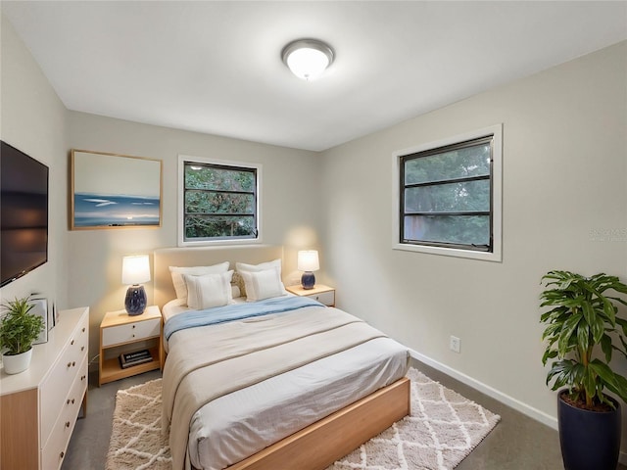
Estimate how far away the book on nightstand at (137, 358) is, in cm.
278.9
